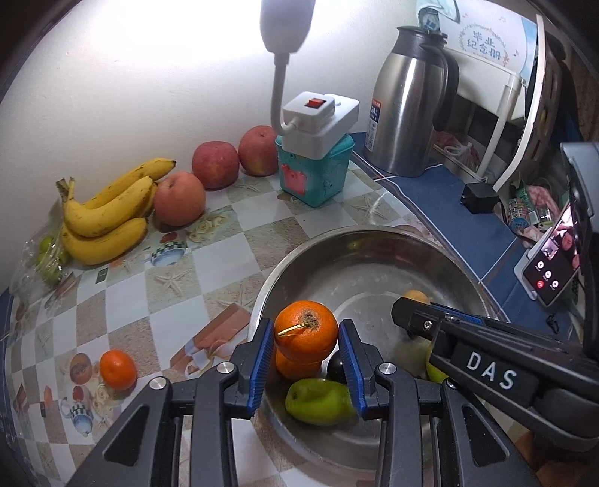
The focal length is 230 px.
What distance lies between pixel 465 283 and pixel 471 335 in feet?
0.605

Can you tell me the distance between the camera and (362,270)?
0.784 ft

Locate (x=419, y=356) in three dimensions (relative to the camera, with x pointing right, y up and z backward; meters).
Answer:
(0.111, -0.089, -0.188)

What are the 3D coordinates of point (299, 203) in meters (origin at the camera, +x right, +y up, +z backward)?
(-0.005, 0.080, -0.302)

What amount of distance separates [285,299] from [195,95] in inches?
13.79

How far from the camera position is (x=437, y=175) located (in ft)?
1.222

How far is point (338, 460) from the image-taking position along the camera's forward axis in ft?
0.384

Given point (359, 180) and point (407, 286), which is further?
point (359, 180)

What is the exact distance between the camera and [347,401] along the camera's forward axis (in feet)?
0.469

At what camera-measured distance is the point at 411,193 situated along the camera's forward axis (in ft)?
1.077

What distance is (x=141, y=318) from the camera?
199mm

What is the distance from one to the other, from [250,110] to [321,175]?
0.214 m

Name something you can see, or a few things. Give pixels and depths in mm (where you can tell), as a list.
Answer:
- white wall [112, 75]
- orange [306, 330]: 114 mm

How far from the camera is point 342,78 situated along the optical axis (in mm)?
349

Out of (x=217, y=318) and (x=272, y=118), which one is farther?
(x=217, y=318)

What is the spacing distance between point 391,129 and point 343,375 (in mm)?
359

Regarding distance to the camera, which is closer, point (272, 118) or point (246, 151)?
point (272, 118)

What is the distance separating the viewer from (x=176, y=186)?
0.239 metres
